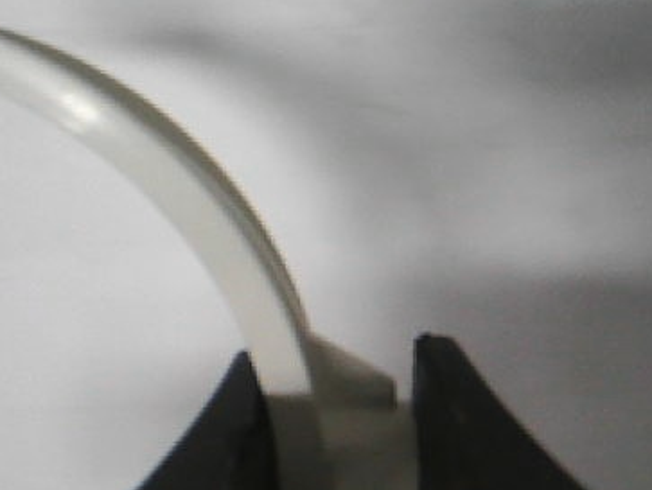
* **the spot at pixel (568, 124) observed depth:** 15.5 cm.
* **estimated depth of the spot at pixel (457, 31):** 15.5 cm.
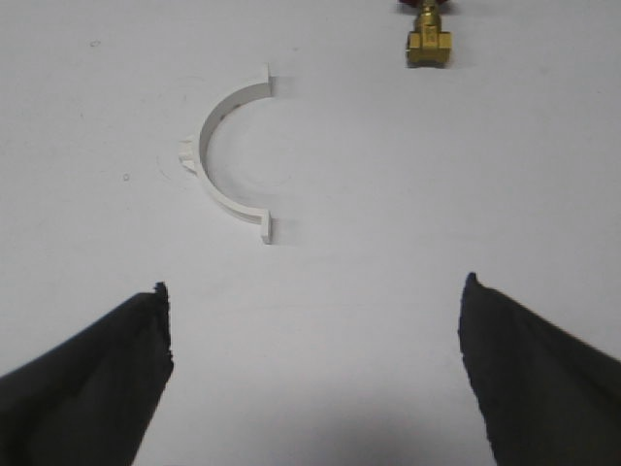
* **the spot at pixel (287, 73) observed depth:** 42.2 cm.
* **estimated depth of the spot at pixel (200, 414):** 31.9 cm.
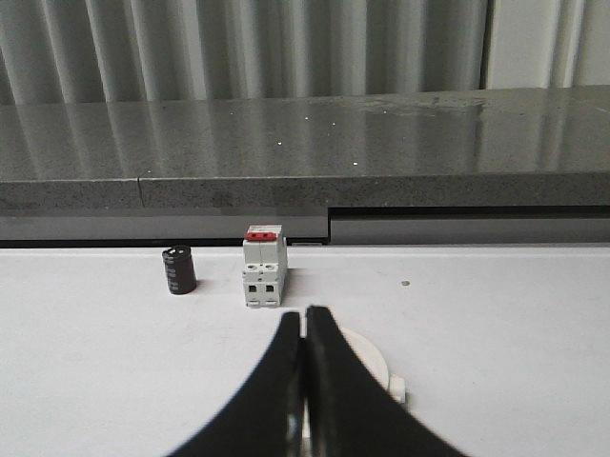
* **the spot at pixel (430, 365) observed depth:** 39.0 cm.
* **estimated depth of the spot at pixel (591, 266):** 51.8 cm.
